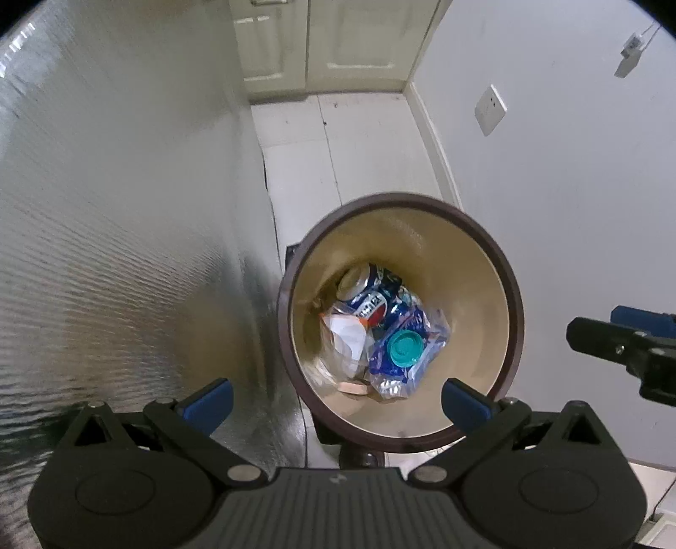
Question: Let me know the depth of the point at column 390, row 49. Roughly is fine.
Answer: Around 68 centimeters.

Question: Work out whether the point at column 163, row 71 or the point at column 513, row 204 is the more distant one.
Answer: The point at column 513, row 204, by depth.

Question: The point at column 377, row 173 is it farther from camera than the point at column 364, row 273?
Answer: Yes.

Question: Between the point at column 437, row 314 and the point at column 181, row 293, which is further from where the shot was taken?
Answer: Farther: the point at column 437, row 314

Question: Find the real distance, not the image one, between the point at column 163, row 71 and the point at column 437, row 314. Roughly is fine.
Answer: 42 centimeters or so.

